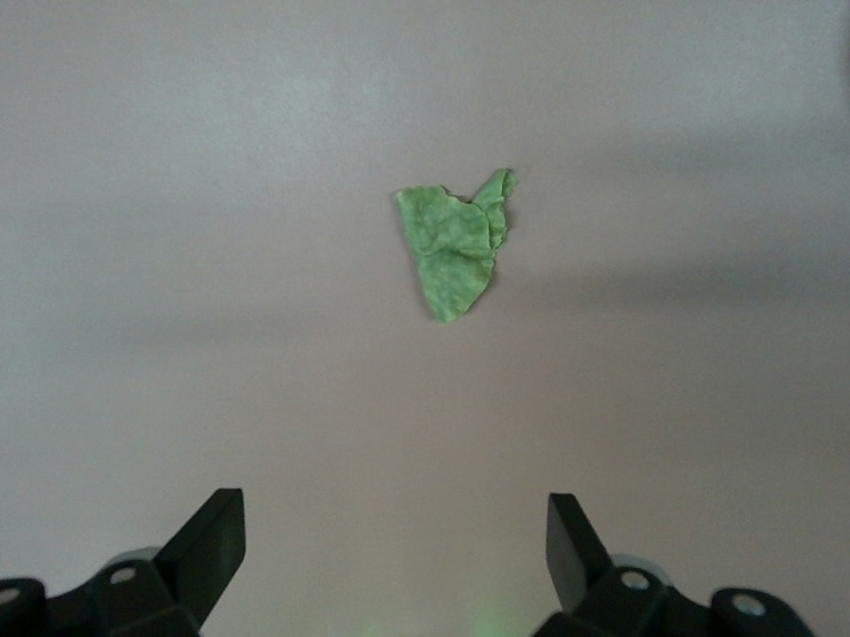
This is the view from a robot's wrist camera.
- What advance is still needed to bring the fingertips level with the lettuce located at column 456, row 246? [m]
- around 0.273 m
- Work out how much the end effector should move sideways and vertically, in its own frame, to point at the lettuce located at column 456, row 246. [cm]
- right: 3.2 cm, up: 10.3 cm
